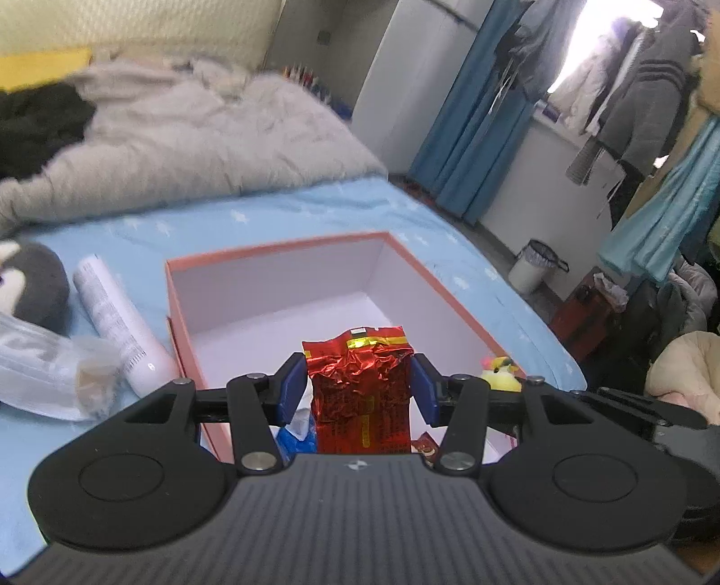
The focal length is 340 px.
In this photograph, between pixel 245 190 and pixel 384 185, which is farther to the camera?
pixel 384 185

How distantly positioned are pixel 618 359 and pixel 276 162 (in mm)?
1495

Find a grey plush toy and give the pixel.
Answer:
(34, 284)

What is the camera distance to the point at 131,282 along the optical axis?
37.9cm

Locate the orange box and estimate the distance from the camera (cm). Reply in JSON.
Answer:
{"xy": [288, 252], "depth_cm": 38.4}

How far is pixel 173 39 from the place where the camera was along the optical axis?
1.117 meters

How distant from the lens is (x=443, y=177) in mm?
2201

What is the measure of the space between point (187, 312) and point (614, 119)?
1169 millimetres

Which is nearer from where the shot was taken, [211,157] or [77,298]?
[77,298]

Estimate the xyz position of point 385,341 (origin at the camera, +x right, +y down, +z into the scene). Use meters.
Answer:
(0.012, 0.027, 0.152)

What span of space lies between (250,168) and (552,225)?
75.79 inches

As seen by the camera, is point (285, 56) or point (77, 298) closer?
point (77, 298)

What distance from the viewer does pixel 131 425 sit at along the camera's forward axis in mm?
62

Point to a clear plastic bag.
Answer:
[50,365]

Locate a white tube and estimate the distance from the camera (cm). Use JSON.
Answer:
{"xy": [119, 324], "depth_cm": 28.4}

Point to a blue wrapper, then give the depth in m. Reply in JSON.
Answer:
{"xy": [295, 434], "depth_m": 0.254}

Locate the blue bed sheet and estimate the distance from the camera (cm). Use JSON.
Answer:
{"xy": [279, 212], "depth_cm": 60.9}

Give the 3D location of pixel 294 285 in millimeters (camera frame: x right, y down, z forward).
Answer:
(-82, 4, 430)

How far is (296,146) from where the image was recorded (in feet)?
2.516

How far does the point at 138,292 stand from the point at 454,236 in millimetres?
690

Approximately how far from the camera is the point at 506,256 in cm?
209.7

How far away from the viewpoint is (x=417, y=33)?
1.468 metres

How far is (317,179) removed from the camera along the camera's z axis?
729 millimetres
